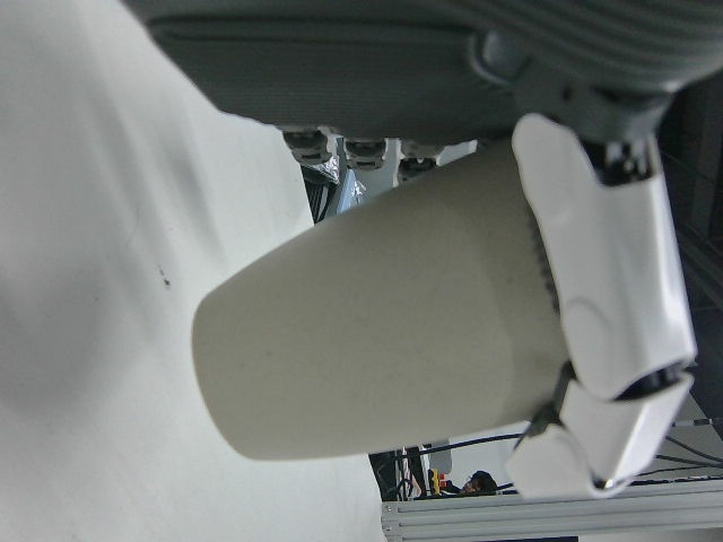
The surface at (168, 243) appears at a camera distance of 255 mm.
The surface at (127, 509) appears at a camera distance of 199 mm.
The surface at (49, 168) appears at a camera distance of 180 mm.
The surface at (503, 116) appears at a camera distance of 88 mm.
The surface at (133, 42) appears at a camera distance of 246 mm.
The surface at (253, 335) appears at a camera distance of 127 mm.
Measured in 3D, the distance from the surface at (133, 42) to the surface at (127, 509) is 205 mm.
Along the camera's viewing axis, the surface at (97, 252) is 201 mm out.
